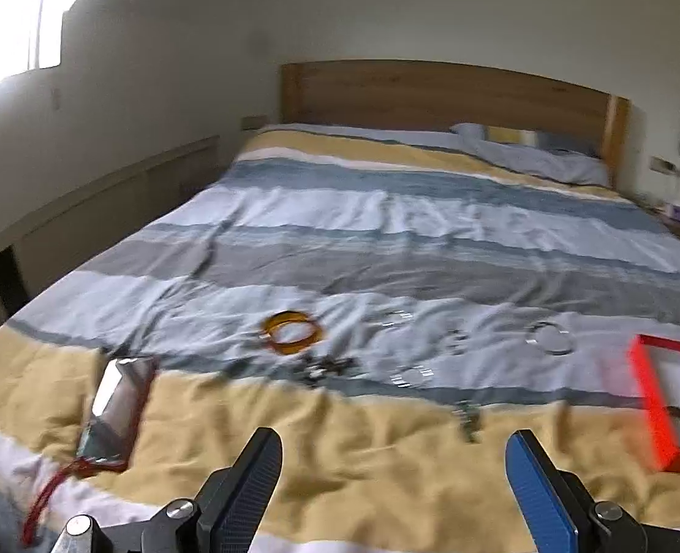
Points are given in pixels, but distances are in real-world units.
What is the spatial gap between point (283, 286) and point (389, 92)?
154.9 centimetres

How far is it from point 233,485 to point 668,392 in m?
0.521

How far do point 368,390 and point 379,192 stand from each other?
0.777m

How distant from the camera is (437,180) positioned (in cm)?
122.1

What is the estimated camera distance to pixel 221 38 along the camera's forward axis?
1.804 m

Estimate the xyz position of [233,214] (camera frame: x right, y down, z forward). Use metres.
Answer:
(-0.266, -0.159, 0.914)

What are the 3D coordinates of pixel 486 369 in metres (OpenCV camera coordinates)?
(0.168, 0.106, 0.402)

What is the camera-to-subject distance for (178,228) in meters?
0.852

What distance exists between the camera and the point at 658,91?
53.29 inches

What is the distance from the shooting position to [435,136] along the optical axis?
1565 mm

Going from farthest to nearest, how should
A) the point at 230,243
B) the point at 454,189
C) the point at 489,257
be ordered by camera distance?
the point at 454,189 > the point at 230,243 > the point at 489,257

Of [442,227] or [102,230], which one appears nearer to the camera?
[442,227]

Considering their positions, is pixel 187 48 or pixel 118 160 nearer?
pixel 118 160

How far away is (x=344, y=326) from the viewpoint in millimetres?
485

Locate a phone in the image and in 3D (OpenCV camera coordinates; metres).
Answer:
(114,410), at (-0.271, 0.141, 0.366)

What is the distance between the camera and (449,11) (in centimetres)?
153.0

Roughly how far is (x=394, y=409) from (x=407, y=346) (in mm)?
105

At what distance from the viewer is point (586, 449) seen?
0.284 meters
